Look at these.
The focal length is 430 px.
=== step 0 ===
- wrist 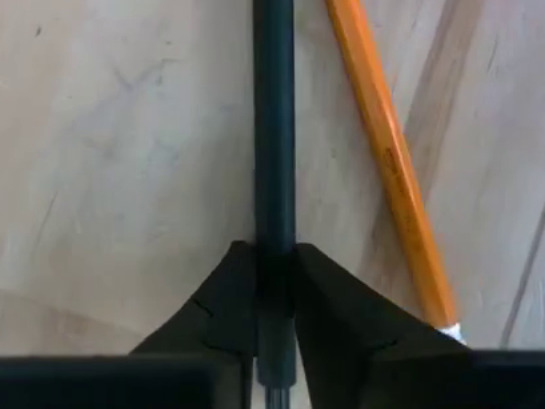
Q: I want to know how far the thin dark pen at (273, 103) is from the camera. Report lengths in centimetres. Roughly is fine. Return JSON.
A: {"answer_cm": 9}
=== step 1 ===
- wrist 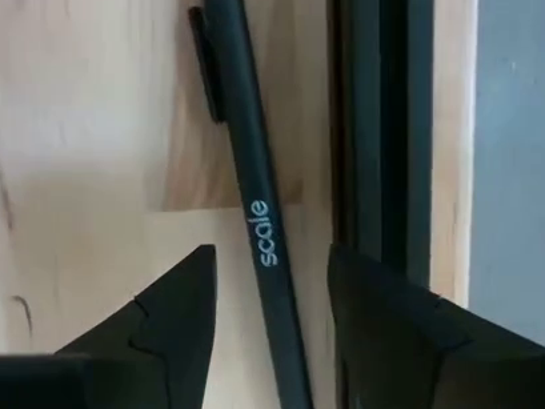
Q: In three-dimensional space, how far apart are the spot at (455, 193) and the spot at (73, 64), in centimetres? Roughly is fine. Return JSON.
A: {"answer_cm": 11}
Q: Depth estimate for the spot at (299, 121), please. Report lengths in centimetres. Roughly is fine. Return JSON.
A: {"answer_cm": 12}
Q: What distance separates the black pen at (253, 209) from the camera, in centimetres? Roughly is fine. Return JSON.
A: {"answer_cm": 11}
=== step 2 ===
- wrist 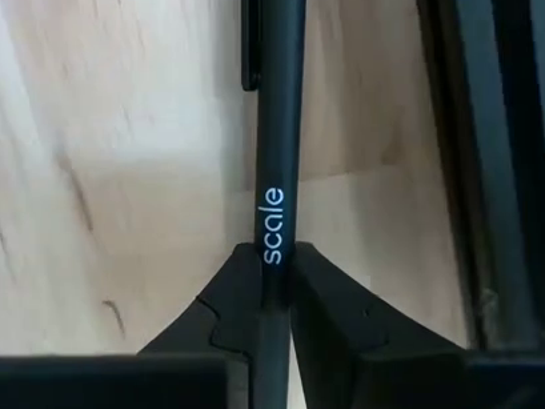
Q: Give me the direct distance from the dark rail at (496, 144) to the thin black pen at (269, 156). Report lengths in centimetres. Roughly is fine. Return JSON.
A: {"answer_cm": 5}
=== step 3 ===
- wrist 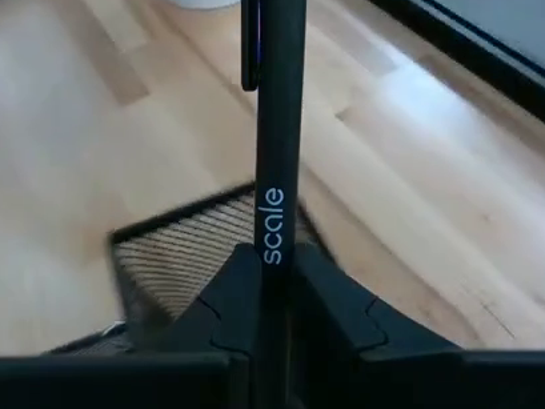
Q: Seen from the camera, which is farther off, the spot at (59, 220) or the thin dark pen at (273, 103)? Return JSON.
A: {"answer": "spot at (59, 220)"}
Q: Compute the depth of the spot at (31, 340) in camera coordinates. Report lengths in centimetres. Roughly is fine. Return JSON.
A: {"answer_cm": 20}
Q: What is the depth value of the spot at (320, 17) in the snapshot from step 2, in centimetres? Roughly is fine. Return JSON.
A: {"answer_cm": 10}
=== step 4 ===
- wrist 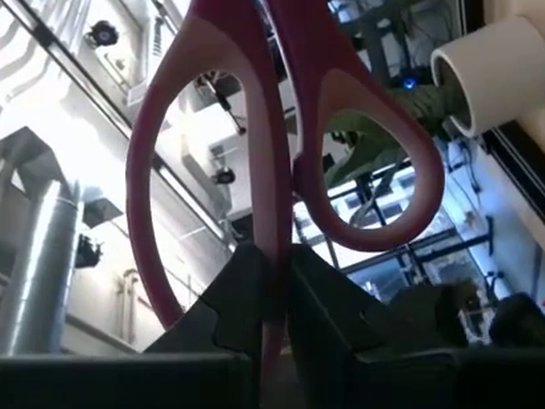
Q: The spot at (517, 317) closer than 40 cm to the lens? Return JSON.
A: {"answer": true}
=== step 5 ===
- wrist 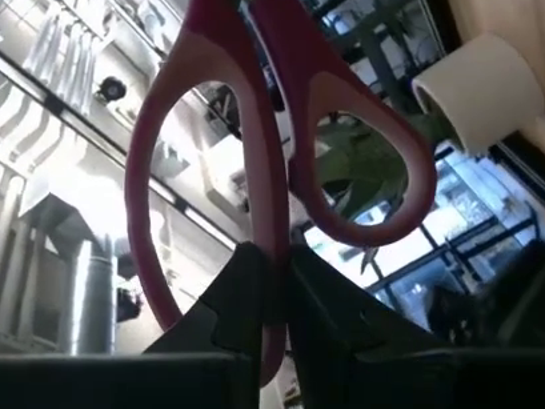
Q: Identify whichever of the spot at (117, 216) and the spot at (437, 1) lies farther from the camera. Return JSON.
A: {"answer": "spot at (117, 216)"}
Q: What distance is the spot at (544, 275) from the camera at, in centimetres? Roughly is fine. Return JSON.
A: {"answer_cm": 24}
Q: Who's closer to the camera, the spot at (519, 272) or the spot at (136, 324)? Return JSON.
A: {"answer": "spot at (519, 272)"}
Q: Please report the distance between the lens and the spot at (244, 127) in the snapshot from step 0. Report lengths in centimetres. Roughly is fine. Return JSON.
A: {"answer_cm": 10}
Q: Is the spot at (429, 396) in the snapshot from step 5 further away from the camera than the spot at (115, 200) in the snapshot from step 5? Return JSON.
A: {"answer": false}
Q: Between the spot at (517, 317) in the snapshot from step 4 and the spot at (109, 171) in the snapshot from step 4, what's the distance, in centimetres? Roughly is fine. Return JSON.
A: {"answer_cm": 304}
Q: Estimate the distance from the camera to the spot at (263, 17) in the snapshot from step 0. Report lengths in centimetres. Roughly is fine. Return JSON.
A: {"answer_cm": 9}
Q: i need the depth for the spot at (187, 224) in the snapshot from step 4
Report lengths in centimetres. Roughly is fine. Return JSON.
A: {"answer_cm": 395}
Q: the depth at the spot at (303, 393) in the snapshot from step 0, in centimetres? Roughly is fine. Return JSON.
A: {"answer_cm": 11}
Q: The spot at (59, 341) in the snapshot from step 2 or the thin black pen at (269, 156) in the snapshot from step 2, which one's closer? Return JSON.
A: {"answer": "thin black pen at (269, 156) in the snapshot from step 2"}
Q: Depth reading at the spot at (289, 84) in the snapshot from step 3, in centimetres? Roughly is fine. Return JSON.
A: {"answer_cm": 9}
